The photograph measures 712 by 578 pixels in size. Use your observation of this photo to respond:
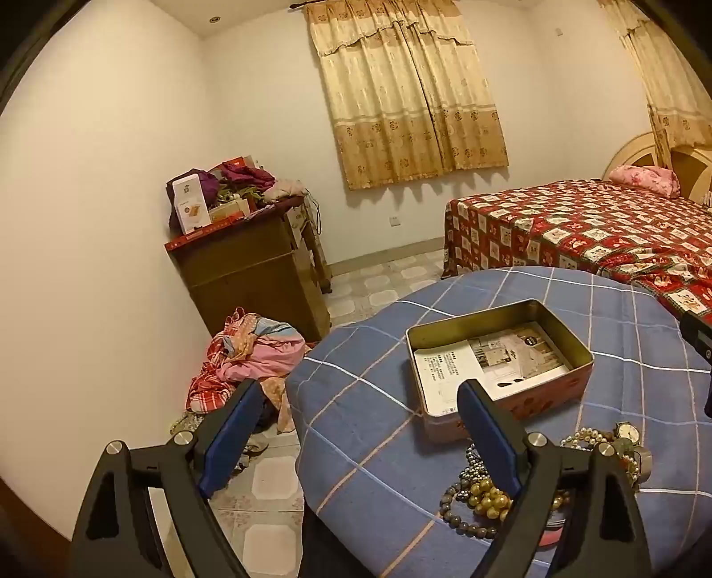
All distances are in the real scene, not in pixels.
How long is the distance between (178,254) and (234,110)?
61.05 inches

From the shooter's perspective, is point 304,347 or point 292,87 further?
point 292,87

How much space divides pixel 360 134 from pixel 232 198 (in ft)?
4.130

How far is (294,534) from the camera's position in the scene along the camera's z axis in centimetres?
62.1

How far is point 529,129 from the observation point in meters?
1.886

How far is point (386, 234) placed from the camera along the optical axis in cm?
237.3

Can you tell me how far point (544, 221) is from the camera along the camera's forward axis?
0.750 metres

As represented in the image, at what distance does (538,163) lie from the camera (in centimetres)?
205.9

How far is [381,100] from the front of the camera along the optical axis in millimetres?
1752

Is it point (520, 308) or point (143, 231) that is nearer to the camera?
point (520, 308)

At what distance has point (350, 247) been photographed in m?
2.404

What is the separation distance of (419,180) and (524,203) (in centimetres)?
129.5

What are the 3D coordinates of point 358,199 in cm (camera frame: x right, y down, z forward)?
(0.0, -90.5, 220.6)

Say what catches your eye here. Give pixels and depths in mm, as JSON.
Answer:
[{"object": "tabletop", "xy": [356, 391], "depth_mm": 327}]

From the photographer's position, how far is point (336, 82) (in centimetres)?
166.3

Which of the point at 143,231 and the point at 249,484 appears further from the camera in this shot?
the point at 143,231

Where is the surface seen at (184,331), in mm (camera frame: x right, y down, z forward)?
(-808, 114, 1086)

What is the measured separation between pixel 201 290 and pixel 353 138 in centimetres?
162.5
